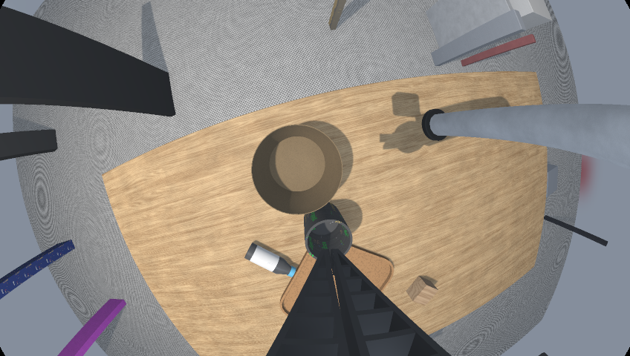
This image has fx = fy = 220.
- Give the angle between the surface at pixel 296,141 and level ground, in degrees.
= 0
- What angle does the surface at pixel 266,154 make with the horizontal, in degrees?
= 78
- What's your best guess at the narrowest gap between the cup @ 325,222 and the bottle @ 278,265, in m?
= 0.10
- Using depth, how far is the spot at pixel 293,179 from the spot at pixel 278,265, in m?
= 0.23
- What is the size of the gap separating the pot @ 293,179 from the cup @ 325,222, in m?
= 0.02
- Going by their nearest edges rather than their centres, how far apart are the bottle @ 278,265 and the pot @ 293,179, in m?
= 0.16
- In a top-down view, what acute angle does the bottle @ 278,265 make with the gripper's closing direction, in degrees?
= 31
